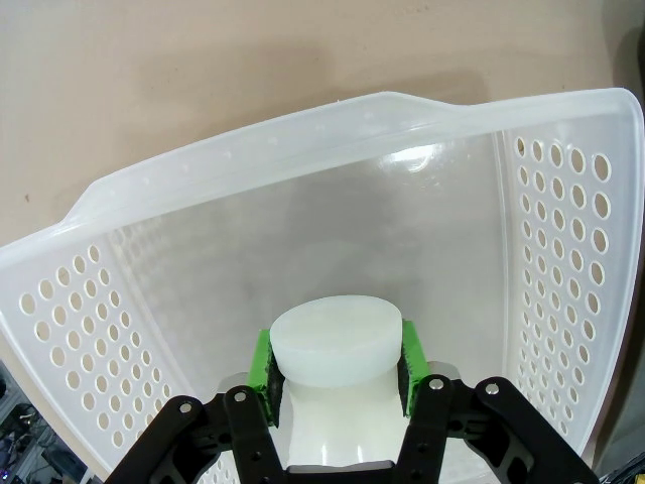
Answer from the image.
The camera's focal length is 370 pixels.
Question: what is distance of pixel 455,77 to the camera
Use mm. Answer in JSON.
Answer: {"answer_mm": 132}

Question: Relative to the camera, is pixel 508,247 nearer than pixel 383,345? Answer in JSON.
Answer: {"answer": false}

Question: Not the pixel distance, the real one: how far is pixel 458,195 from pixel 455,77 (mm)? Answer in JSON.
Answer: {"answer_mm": 50}

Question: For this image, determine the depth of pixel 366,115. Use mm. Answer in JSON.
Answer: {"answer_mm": 68}

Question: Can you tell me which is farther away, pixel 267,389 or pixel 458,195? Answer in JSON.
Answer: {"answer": "pixel 458,195"}

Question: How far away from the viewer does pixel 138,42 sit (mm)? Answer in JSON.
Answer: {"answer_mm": 126}

